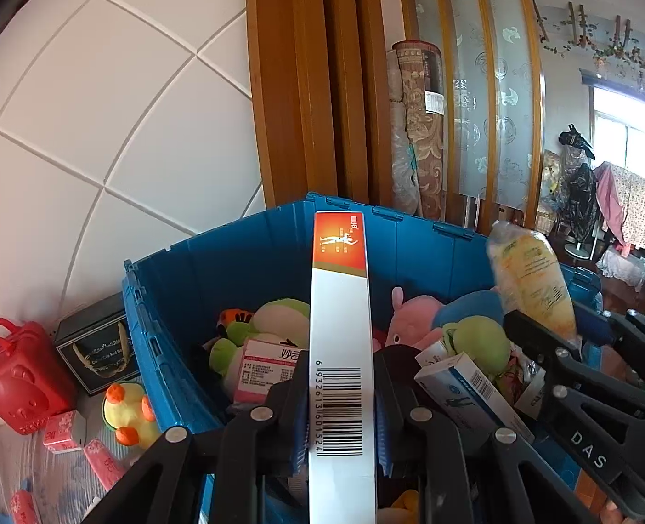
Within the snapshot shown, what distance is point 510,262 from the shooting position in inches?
5.37

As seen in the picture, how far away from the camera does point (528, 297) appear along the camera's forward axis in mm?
126

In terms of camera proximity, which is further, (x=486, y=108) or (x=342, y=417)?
(x=486, y=108)

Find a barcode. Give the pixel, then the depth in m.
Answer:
[340, 412], 0.085 m

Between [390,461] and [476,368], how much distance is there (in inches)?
5.99

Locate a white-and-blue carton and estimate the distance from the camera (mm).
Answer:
[473,391], 173 mm

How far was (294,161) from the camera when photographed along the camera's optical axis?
0.740 meters

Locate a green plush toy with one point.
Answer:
[275,320]

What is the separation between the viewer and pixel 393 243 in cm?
43.6

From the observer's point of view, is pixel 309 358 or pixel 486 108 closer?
pixel 309 358

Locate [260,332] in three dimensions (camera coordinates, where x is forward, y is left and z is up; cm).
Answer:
(40.6, 9.3, -10.4)

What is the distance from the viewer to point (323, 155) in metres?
0.757

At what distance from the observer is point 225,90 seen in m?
0.636

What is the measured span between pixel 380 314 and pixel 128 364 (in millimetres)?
561

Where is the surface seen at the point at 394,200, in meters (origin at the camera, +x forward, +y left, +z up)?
(1.014, -0.265, 0.234)

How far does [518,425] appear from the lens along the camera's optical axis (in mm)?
157

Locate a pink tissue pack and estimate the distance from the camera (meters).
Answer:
[266,368], 0.272 meters

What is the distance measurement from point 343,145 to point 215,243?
0.522 meters

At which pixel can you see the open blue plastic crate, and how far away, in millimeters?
(193, 272), 454 millimeters

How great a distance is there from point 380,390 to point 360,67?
2.980 feet

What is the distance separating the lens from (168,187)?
2.060 feet

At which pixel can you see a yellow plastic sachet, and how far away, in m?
[530, 276], 0.129 m

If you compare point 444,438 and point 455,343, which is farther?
point 455,343
